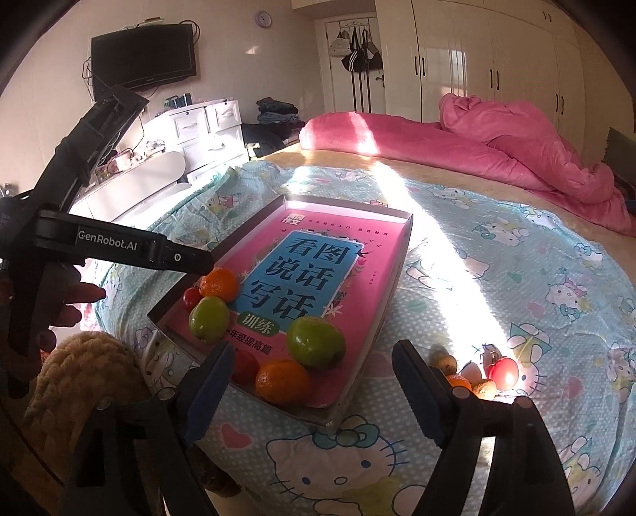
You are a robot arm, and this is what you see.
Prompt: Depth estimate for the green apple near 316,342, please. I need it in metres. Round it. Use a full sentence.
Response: In camera coordinates, the green apple near 316,342 has a depth of 0.18 metres.

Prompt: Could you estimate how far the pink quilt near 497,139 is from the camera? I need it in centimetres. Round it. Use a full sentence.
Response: In this image, the depth of the pink quilt near 497,139 is roughly 59 centimetres.

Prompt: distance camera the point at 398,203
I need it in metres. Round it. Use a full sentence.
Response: The camera is separated from the point at 398,203 by 0.43 metres.

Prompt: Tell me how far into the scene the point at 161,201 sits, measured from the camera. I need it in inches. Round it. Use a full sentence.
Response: The camera is separated from the point at 161,201 by 22 inches.

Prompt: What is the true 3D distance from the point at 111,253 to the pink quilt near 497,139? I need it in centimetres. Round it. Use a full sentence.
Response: The 3D distance between the point at 111,253 and the pink quilt near 497,139 comes to 104 centimetres.

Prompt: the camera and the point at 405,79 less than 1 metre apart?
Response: No

